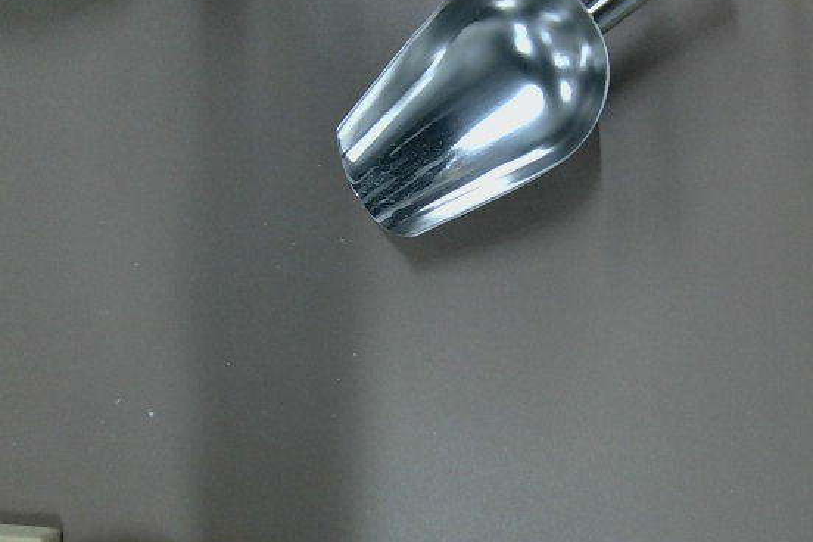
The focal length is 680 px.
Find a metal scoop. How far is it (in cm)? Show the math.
Pixel: (479, 106)
Edges: (451, 0), (579, 148)
Size in pixels = √((579 − 451)² + (148 − 0)²) = 196 px
Real size ≈ 9.6 cm
Depth = focal length × real size / size in pixels = 680 × 9.6 / 196 = 33.3 cm
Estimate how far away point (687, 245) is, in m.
0.37
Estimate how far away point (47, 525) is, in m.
0.38
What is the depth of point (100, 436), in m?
0.38
